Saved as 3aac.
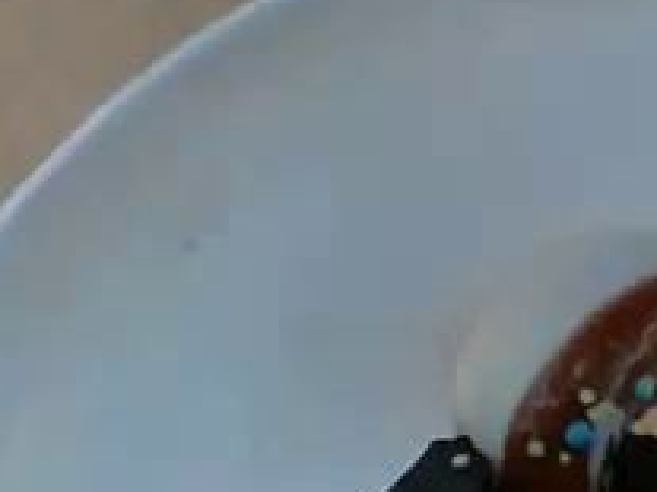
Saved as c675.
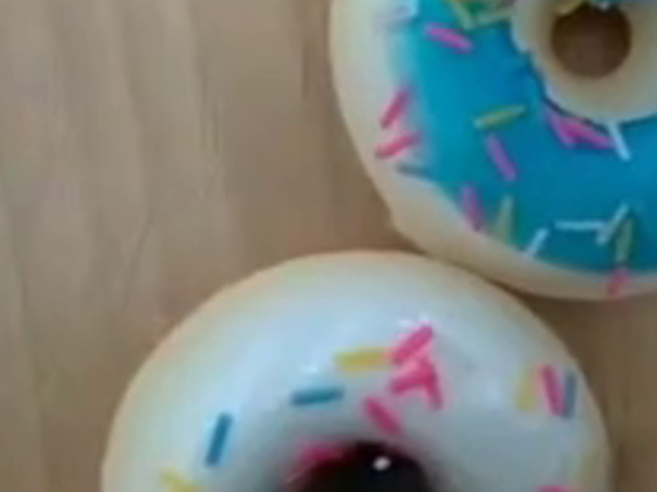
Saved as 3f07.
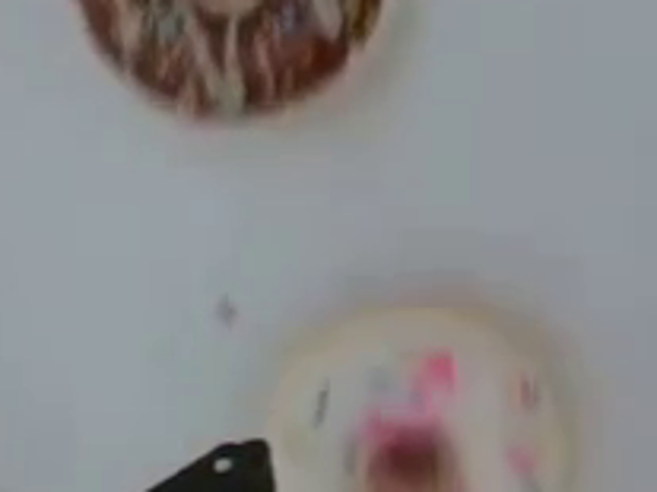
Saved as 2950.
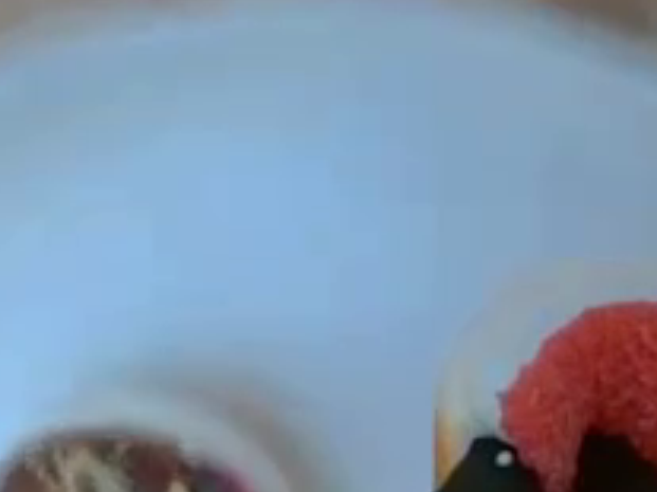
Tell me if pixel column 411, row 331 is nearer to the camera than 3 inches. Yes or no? No.
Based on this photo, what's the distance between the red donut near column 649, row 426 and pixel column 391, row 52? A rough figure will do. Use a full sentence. The straight-line distance between the red donut near column 649, row 426 and pixel column 391, row 52 is 2 inches.
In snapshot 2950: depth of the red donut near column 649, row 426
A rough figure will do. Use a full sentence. The camera sees the red donut near column 649, row 426 at a depth of 4 inches.
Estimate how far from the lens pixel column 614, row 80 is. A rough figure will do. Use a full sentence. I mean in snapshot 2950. The camera is separated from pixel column 614, row 80 by 5 inches.
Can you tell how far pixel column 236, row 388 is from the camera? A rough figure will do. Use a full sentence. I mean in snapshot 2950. Pixel column 236, row 388 has a depth from the camera of 6 inches.
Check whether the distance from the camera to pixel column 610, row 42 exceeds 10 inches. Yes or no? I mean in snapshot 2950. No.
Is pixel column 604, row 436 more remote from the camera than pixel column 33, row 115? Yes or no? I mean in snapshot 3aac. No.
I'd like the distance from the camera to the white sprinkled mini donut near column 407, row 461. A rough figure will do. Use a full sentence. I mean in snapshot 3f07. The white sprinkled mini donut near column 407, row 461 has a depth from the camera of 6 inches.
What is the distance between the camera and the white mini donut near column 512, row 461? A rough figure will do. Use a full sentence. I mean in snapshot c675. The white mini donut near column 512, row 461 has a depth from the camera of 4 inches.
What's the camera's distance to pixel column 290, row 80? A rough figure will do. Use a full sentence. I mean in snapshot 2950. The depth of pixel column 290, row 80 is 5 inches.
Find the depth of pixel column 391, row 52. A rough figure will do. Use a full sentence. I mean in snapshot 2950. Pixel column 391, row 52 appears at a camera distance of 5 inches.
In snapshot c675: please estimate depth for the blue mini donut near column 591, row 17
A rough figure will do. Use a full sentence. The blue mini donut near column 591, row 17 is at a depth of 4 inches.
